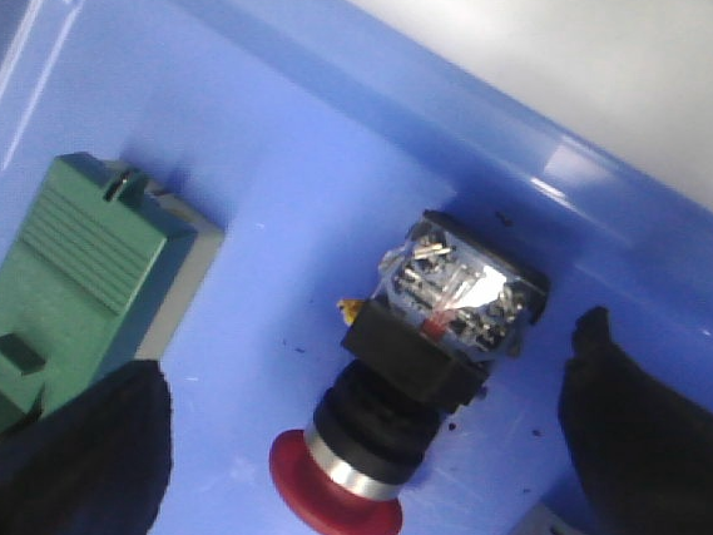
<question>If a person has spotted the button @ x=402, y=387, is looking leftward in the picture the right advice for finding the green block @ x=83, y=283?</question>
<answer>yes</answer>
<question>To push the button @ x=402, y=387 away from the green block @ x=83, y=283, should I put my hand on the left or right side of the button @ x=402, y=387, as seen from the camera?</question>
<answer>left</answer>
